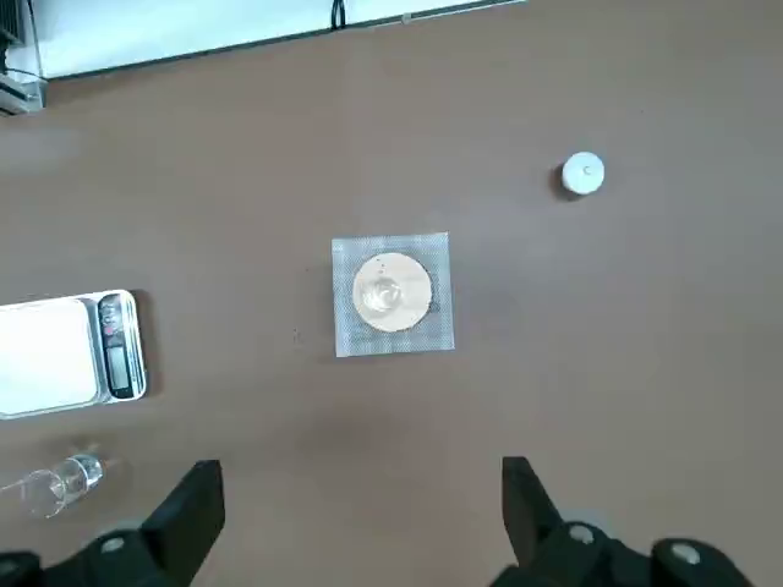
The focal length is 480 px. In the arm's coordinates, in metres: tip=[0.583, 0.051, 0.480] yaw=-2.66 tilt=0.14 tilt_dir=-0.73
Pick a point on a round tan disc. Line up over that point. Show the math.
Round tan disc: at (393, 286)
Going straight down, the gripper lands at: (402, 351)
Gap right in the picture ~ -0.008 m
Gap up in the picture ~ 0.069 m
Picture right, in the arm's axes = (cos(yaw), sin(yaw)) = (cos(-2.66), sin(-2.66)) = (-0.886, -0.463)
Picture up, in the arm's axes = (-sin(yaw), cos(yaw)) = (0.463, -0.886)
Move = gap right * picture right + gap up * picture up = -0.008 * (-0.886, -0.463) + 0.069 * (0.463, -0.886) = (0.039, -0.057) m
Target = tip + move = (0.583, 0.051) + (0.039, -0.057) = (0.622, -0.006) m
Length of the move = sqrt(0.039**2 + (-0.057)**2) = 0.069 m
Lined up before the move (within 0.02 m)? 0.069 >= 0.02, so no
